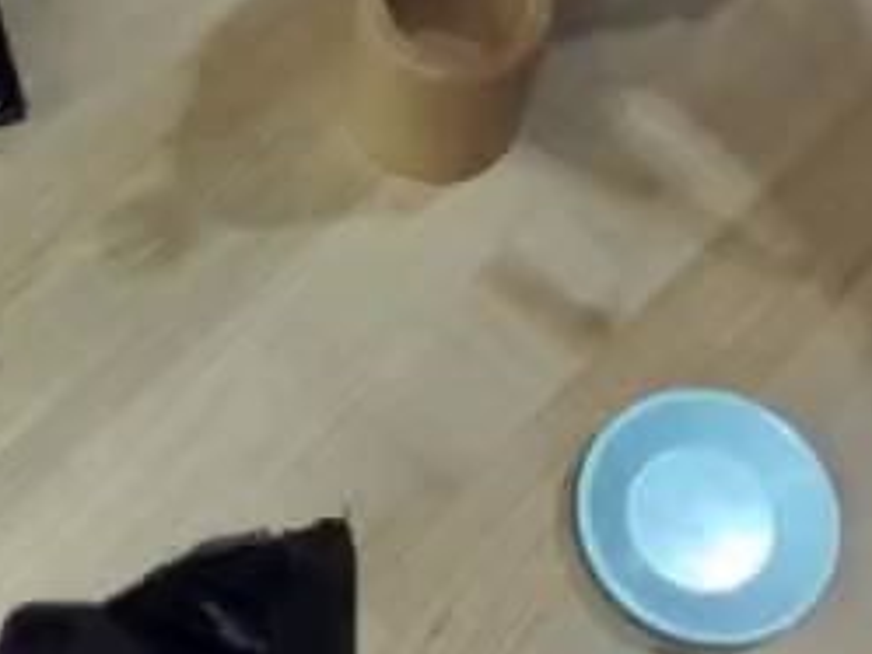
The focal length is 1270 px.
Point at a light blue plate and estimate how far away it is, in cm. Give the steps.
Pixel: (705, 487)
Opposite edges: (576, 519), (838, 519)
Apparent size = 838 - 576 = 262 px
Actual size ≈ 8.0 cm
Distance from the camera = focal length · actual size / apparent size = 1270 · 8.0 / 262 = 38.8 cm
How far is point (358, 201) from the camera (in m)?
0.418
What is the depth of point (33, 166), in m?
0.413
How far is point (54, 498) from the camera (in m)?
0.376
